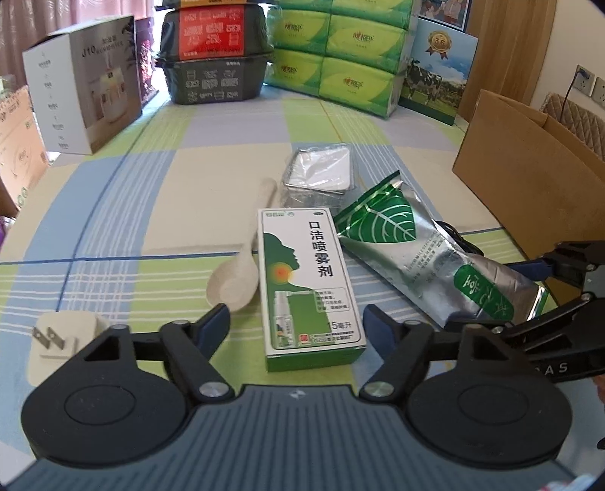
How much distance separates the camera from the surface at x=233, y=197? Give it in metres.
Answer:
about 0.262 metres
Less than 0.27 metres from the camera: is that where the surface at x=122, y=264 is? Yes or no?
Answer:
yes
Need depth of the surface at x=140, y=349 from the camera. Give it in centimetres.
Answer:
about 8.3 centimetres
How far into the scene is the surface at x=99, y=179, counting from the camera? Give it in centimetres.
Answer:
about 26.6 centimetres
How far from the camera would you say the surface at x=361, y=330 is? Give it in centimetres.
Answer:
about 14.9 centimetres
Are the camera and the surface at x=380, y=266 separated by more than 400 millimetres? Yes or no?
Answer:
no
